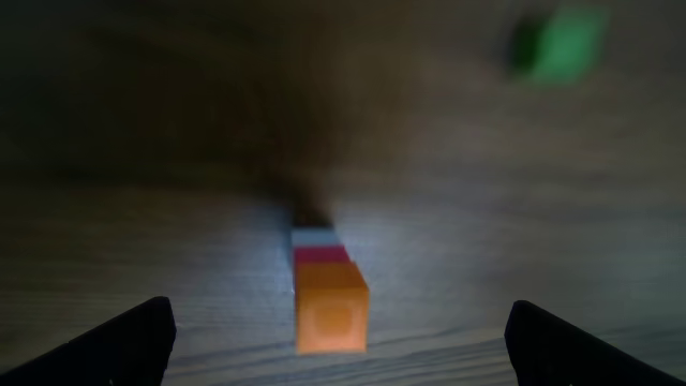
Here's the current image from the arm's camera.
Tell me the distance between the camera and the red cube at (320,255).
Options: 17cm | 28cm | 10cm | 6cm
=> 17cm
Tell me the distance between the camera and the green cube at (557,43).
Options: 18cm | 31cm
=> 18cm
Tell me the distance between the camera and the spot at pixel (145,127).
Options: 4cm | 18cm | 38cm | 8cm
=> 18cm
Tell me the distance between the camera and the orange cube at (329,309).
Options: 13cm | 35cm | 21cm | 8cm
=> 13cm
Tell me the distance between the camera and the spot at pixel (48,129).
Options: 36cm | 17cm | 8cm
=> 17cm
